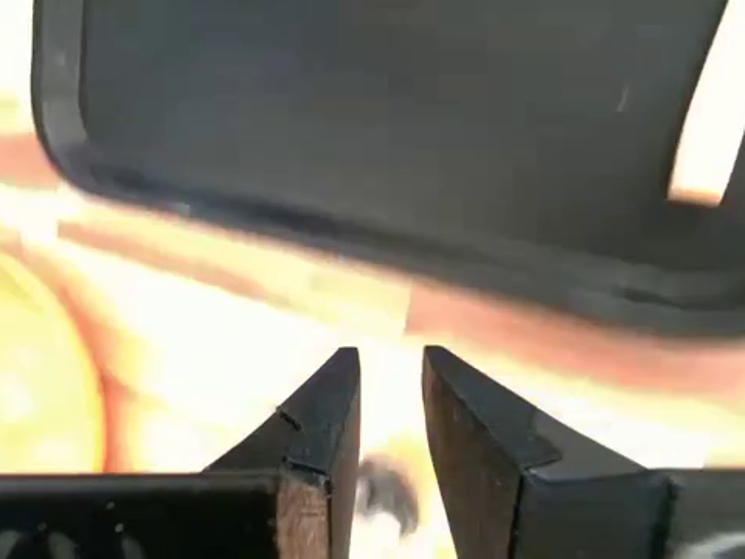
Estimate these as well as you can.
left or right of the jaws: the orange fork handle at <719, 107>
Right.
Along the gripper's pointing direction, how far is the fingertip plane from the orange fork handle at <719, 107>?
4.2 in.
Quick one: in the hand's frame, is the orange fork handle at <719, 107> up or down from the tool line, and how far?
Up by 2.0 in.
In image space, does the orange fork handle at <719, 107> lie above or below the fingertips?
Above.
